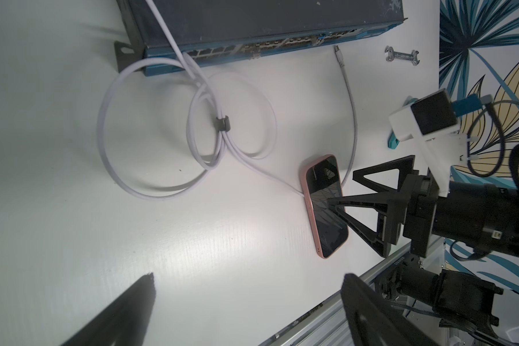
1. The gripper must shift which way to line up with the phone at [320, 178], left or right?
Right.
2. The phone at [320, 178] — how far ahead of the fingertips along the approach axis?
20.1 cm.
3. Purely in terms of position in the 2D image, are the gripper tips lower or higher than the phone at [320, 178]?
Lower.
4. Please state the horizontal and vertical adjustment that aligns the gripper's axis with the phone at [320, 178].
Right by 11.2 cm; down by 5.5 cm.
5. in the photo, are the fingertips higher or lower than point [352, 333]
Higher.
